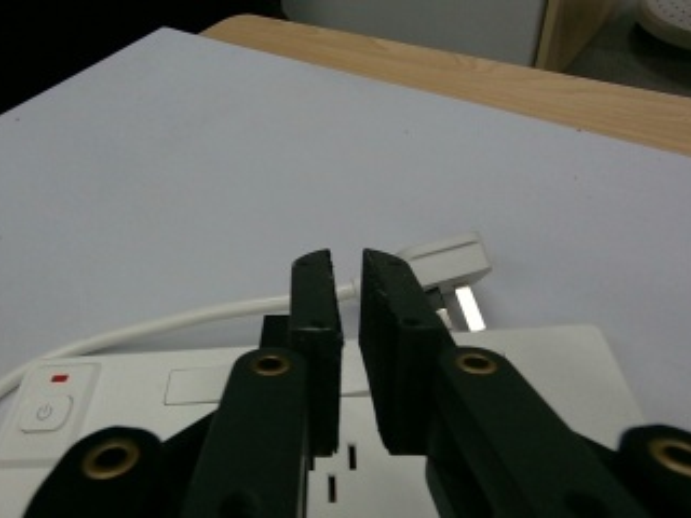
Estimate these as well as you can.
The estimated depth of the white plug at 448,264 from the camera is 18 cm.
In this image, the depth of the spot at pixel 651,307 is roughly 20 cm.
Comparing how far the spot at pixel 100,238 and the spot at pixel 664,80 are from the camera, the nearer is the spot at pixel 100,238.
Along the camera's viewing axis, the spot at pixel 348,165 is 28 cm out.
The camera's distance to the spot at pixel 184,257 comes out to 24 cm.
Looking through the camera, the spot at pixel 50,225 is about 27 cm away.
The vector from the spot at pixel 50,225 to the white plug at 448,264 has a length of 24 cm.
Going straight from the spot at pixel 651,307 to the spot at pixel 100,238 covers 27 cm.
